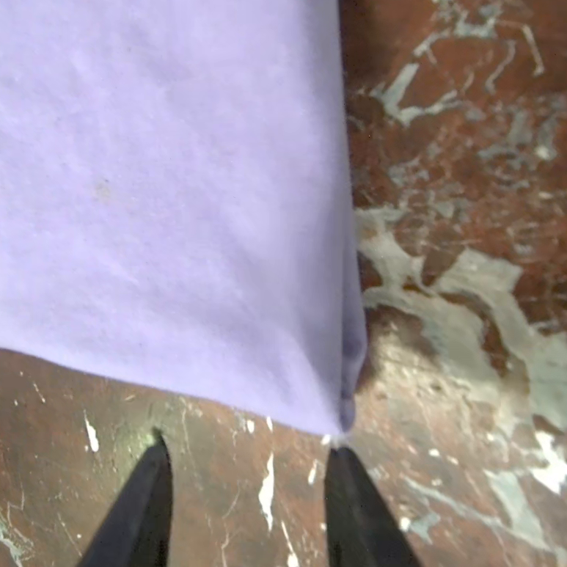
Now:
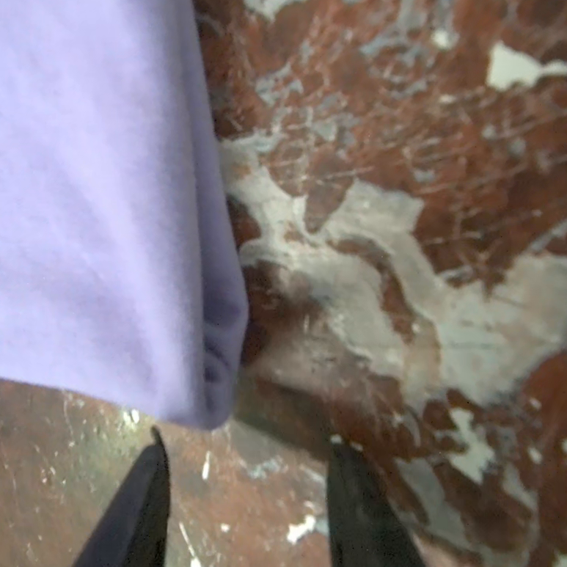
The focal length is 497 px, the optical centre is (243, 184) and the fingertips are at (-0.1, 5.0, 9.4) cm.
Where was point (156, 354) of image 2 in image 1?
[295, 373]
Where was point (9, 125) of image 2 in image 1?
[182, 185]
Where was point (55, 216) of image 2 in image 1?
[213, 258]
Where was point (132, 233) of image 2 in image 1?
[292, 280]
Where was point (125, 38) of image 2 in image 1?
[308, 138]
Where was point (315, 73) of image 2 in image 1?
[439, 167]
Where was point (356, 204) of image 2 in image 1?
[466, 266]
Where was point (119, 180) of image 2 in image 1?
[290, 239]
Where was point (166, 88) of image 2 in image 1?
[335, 174]
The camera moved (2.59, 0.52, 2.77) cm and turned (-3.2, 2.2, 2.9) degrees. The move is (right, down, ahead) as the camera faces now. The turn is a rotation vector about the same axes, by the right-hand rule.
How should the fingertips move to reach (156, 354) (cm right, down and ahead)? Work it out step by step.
Same point in image 1: (295, 373)
Lens distortion: small
Without the rotation = (295, 373) rotated by (3.2, -2.2, -2.9) degrees = (284, 339)
Shift in x = 284 − 156 = 128 px
Pixels from centre = 284 − 243 = 41 px
Depth = (focal length × move right − pixels from centre × move ahead) / shift = (497 × 2.59 − 41 × 2.77) / 128 = (1287.23 − 113.57) / 128 = 1173.66 / 128 = 9.2 cm
Right of the camera ≈ -1.6 cm
Down from the camera ≈ 3.0 cm
Offset = (right, down, depth) − fingertips = (-1.6, 3.0, 9.2) − (-0.1, 5.0, 9.4) = (-1.5, -2.0, -0.2) cm
Between the fingers? no
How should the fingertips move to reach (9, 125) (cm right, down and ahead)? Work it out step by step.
Same point in image 1: (182, 185)
Lens distortion: small
Without the rotation = (182, 185) rotated by (3.2, -2.2, -2.9) degrees = (162, 161)
Shift in x = 162 − 9 = 153 px
Pixels from centre = 162 − 243 = -81 px
Depth = (focal length × move right − pixels from centre × move ahead) / shift = (497 × 2.59 − (-81) × 2.77) / 153 = (1287.23 − (-224.37)) / 153 = 1511.6 / 153 = 9.9 cm
Right of the camera = (x − centre x) × depth / focal length = (9 − 243) × 9.9 / 497 = -4.7 cm
Down from the camera = (y − centre y) × depth / focal length = (125 − 184) × 9.9 / 497 = -1.2 cm
Offset = (right, down, depth) − fingertips = (-4.7, -1.2, 9.9) − (-0.1, 5.0, 9.4) = (-4.6, -6.2, 0.5) cm
Between the fingers? no
